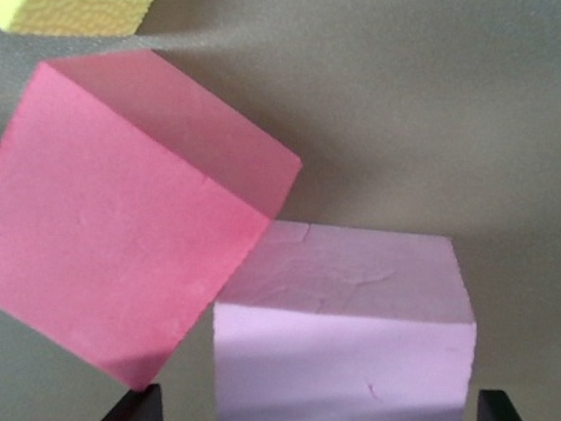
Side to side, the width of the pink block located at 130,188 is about 6cm.
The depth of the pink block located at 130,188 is 12cm.
